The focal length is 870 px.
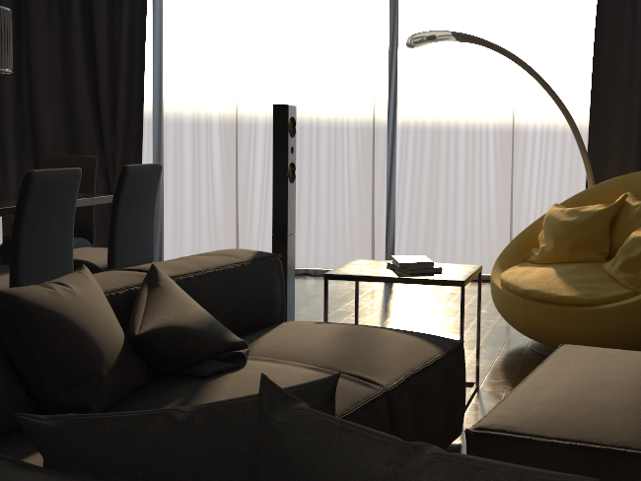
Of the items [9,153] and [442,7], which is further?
[9,153]

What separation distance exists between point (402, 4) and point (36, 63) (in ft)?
9.40

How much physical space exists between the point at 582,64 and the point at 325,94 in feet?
6.63

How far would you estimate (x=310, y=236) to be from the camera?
7093 mm

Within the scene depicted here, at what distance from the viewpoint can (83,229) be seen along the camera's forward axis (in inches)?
223

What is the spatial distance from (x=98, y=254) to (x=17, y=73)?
121 inches

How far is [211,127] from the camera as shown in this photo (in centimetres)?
710

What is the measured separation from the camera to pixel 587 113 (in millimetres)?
6446

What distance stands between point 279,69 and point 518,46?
1.90 metres

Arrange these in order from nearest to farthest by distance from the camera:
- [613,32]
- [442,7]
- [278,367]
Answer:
[278,367]
[613,32]
[442,7]

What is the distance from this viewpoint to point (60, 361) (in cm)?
231

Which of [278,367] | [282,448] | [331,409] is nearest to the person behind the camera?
[282,448]

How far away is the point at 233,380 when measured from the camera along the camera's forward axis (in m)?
2.55

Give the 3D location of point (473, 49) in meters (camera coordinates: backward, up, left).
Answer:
(-6.56, 1.47, -1.17)

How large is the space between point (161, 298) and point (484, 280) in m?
4.41

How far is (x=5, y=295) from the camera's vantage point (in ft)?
7.50

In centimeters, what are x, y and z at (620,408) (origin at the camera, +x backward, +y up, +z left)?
(-228, -46, -81)

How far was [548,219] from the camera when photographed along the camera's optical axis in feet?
16.2

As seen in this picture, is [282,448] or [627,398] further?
[627,398]

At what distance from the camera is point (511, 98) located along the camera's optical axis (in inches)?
257

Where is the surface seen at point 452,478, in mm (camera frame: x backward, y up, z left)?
(-1114, -305, -167)

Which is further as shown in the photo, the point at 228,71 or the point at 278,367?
the point at 228,71

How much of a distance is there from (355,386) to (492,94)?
14.5ft
